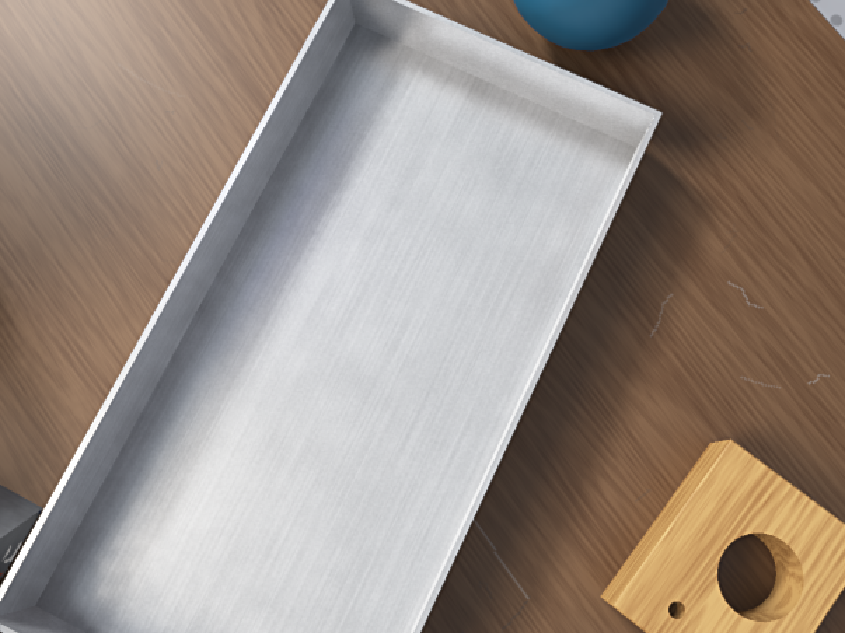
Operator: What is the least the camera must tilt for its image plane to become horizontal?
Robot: 12 deg
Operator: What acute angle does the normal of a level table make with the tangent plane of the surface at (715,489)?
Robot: 90 deg
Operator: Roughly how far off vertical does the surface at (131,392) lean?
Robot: 0 deg
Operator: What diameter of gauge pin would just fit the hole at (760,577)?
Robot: 2.5 centimeters
